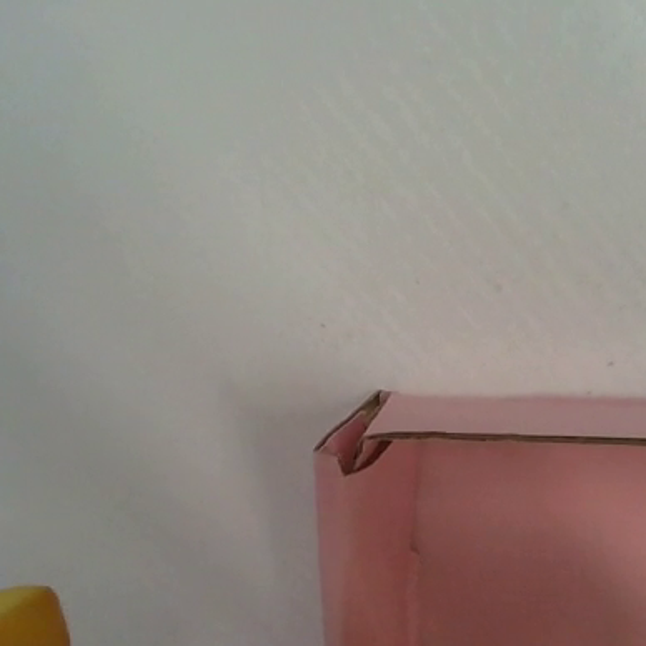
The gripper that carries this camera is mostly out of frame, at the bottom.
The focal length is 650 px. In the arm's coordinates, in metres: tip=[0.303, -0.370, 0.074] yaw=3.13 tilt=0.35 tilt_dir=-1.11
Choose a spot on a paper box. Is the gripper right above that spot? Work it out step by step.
Paper box: at (531, 555)
Where the gripper would land: (440, 498)
Error right in the picture ≈ 0.020 m
Error up in the picture ≈ -0.013 m
Picture right, in the arm's axes = (cos(yaw), sin(yaw)) = (cos(3.13), sin(3.13)) = (-1.000, 0.012)
Picture up, in the arm's axes = (-sin(yaw), cos(yaw)) = (-0.012, -1.000)
Move = error right × picture right + error up × picture up = 0.020 × (-1.000, 0.012) + (-0.013) × (-0.012, -1.000) = (-0.020, 0.013) m
New position = tip + move = (0.303, -0.370) + (-0.020, 0.013) = (0.283, -0.357) m
Length of the move = √((-0.020)² + 0.013²) = 0.024 m
Lined up (within 0.02 m)? 0.024 ≥ 0.02, so no
